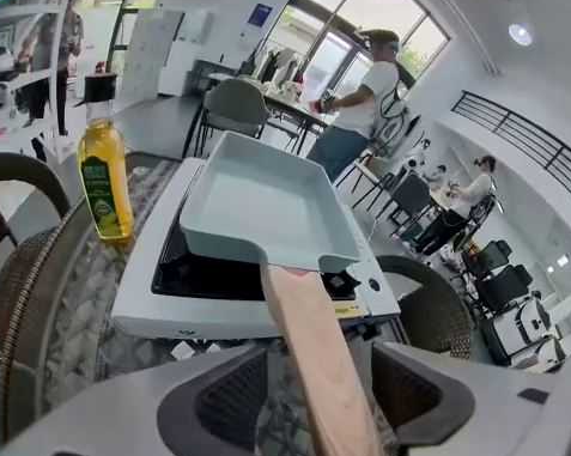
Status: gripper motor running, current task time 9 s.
Q: Figure out the depth difference between the spot at 182,108 and the closer spot at 166,201
Round it.
A: 245 centimetres
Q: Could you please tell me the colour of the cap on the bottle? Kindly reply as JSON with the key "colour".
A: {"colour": "black"}
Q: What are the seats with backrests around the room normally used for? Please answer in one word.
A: Sitting
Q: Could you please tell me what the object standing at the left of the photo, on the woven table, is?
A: It is a bottle of yellow oil with a green label.
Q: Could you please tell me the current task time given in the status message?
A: It is 9 s.
